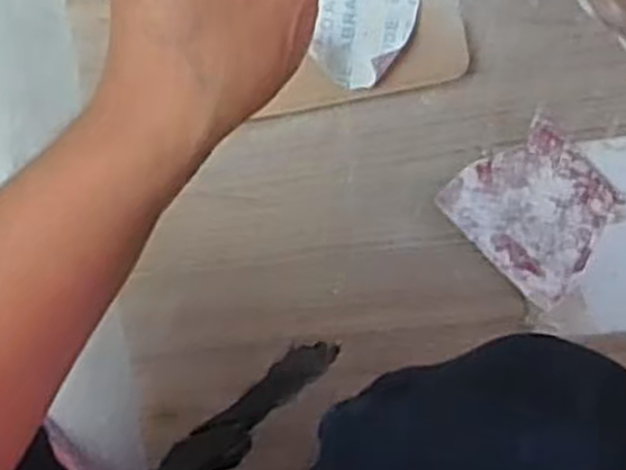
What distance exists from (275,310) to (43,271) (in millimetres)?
407

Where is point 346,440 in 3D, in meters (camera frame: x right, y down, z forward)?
(0.016, 0.090, 0.398)

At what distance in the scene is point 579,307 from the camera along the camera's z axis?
0.665 metres

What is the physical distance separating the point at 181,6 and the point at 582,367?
0.664 ft

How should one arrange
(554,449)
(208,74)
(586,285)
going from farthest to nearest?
1. (586,285)
2. (554,449)
3. (208,74)

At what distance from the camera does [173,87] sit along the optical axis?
30.5 cm

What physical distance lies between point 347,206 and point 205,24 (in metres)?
0.408

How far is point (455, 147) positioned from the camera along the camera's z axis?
674 mm

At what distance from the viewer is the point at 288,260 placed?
2.346 ft

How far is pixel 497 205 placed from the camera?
671 millimetres

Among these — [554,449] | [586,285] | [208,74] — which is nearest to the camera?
[208,74]

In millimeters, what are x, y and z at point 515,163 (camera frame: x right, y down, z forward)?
(153, -54, 665)

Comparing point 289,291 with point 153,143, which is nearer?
point 153,143

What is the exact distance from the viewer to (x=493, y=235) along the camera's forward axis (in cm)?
67.4

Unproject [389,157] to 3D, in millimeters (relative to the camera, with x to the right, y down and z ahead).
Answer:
(59, -59, 689)

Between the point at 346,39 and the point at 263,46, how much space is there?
397 millimetres

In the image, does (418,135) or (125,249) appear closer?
(125,249)

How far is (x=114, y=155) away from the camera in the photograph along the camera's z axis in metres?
0.312

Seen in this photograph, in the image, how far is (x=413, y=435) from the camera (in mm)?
371

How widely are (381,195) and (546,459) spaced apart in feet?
1.240

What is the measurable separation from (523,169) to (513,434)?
0.352m

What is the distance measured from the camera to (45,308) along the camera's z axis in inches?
13.04
